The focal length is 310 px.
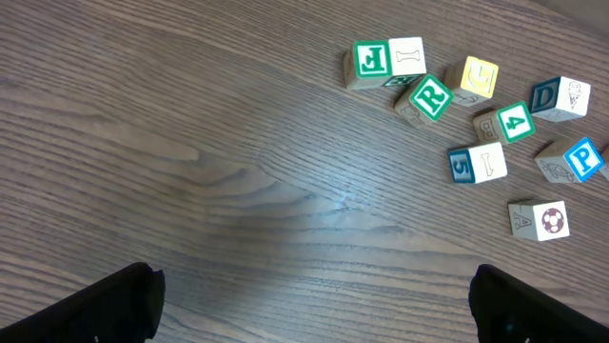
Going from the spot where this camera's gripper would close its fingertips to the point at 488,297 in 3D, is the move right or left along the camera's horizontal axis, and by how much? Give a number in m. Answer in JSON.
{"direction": "right", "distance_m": 0.049}

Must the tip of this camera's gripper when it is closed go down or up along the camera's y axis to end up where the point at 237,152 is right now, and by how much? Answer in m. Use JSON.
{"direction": "up", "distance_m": 0.050}

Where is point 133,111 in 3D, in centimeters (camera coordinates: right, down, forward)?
(-13.9, -4.9, 24.8)

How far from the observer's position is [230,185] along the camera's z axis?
0.255 meters

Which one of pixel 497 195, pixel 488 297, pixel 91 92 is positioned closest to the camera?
pixel 488 297

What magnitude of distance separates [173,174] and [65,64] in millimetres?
122

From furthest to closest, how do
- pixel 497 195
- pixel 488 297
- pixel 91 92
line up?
1. pixel 497 195
2. pixel 91 92
3. pixel 488 297

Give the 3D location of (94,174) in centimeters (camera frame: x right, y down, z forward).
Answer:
(-16.6, 0.2, 24.1)

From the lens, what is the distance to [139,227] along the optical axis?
0.800 ft

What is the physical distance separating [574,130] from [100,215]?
44.0 cm

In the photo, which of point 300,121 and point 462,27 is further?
point 462,27

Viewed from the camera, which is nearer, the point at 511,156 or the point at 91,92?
the point at 91,92

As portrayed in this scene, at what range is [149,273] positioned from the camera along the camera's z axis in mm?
95

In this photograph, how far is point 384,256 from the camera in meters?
0.270

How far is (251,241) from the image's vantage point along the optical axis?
255mm

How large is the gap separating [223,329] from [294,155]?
0.502 feet

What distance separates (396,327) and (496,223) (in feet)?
0.438

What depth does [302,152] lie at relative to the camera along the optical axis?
10.44 inches

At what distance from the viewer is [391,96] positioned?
0.279 m

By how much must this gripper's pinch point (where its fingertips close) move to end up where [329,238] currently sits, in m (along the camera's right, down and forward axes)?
(0.021, 0.022, 0.169)

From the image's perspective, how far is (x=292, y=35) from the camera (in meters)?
0.270

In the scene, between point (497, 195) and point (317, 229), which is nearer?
point (317, 229)

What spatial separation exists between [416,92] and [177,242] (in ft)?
0.744

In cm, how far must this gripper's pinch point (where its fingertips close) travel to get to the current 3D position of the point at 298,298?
17.8

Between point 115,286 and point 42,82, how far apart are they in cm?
24.6

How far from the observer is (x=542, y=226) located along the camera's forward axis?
260mm

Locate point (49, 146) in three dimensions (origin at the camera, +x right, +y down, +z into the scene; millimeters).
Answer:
(-199, -21, 238)
